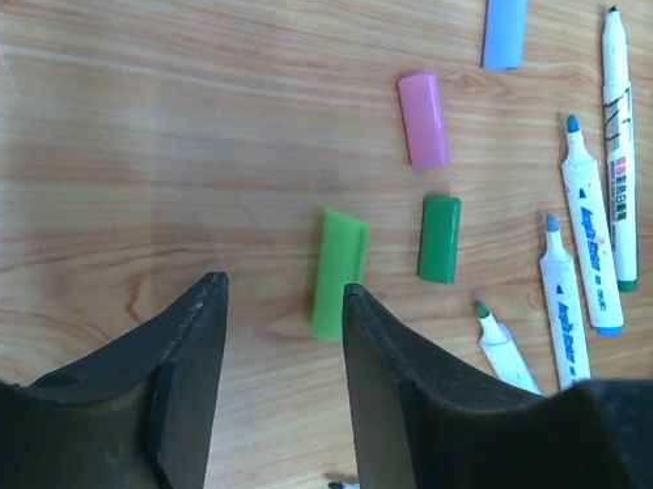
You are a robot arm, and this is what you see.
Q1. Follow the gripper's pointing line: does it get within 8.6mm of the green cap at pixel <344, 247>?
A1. nope

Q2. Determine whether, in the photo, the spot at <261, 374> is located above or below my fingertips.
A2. The spot at <261, 374> appears below the fingertips in the photo.

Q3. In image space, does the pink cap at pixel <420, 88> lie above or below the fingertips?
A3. In the picture, the pink cap at pixel <420, 88> is above the fingertips.

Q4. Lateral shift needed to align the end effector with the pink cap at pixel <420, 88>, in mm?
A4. Maybe 43mm to the right.

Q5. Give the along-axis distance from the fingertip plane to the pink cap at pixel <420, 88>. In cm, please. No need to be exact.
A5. 6cm from the fingertips.

